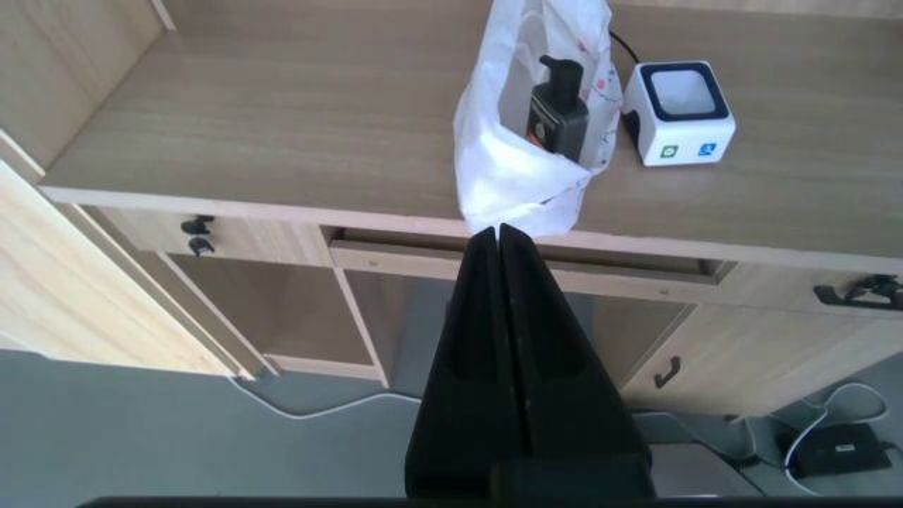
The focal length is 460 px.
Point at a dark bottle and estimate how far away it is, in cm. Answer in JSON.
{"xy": [559, 113], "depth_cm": 45.1}
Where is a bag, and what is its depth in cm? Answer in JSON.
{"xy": [522, 184], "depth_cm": 42.5}
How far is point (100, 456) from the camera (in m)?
1.040
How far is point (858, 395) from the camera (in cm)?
110.7
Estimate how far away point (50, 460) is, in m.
1.036
